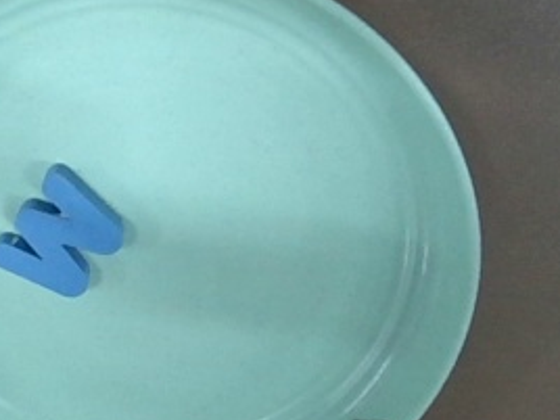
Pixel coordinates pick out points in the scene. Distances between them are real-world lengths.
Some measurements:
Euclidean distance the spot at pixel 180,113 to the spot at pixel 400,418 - 11.9cm
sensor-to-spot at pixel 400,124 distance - 23.7cm
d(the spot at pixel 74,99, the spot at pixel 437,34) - 10.9cm
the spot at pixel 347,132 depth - 24.6cm
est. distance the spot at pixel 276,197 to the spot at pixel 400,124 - 4.5cm
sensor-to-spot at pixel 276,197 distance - 25.6cm
